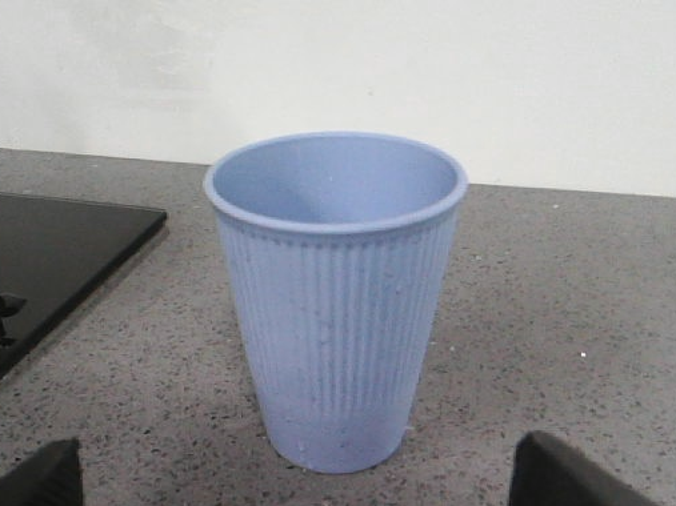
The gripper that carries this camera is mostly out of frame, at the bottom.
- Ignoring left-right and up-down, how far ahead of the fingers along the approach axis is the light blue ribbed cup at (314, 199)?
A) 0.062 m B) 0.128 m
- B) 0.128 m
